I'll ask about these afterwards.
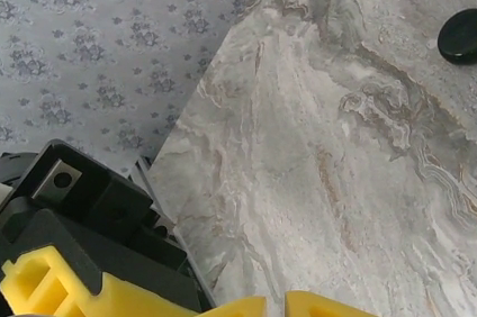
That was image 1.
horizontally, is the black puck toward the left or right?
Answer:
Right
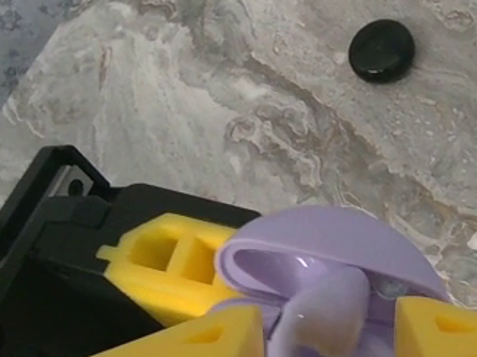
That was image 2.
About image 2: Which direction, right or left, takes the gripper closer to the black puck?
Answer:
Right
